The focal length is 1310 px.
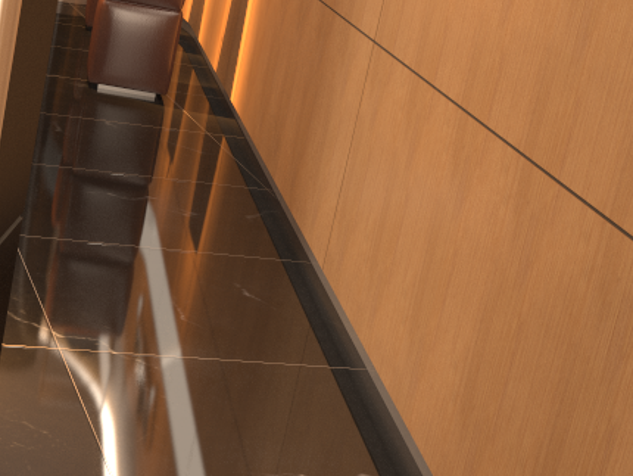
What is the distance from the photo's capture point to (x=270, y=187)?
6.07m

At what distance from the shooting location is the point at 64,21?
9.54 meters

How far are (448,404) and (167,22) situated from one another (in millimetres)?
4563

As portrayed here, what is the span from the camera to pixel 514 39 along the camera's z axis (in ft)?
10.4

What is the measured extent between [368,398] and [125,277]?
1.02 m

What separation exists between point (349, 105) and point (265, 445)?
159 cm

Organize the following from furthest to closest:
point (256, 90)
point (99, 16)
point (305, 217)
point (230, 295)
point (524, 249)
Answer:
point (99, 16)
point (256, 90)
point (305, 217)
point (230, 295)
point (524, 249)

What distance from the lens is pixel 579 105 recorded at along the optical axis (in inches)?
108

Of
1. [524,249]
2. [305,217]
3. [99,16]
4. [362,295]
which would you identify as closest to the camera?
[524,249]

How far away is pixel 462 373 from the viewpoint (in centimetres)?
316

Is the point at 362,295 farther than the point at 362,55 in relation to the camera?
No

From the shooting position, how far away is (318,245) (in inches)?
188

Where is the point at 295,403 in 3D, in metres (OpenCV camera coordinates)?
(-0.06, 0.47, 3.76)

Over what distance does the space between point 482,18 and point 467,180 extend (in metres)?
0.43

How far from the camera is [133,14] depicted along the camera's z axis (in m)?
7.28

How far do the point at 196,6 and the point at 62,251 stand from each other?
5.47 metres

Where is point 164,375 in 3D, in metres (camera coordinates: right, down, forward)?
(-0.44, 0.39, 3.73)

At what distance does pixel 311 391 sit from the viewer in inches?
152

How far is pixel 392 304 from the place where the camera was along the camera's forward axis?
3794mm

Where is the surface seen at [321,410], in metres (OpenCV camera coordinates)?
(0.01, 0.49, 3.75)

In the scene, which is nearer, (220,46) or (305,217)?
(305,217)

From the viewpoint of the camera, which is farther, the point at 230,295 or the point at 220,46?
the point at 220,46

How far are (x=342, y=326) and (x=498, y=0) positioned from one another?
151 cm
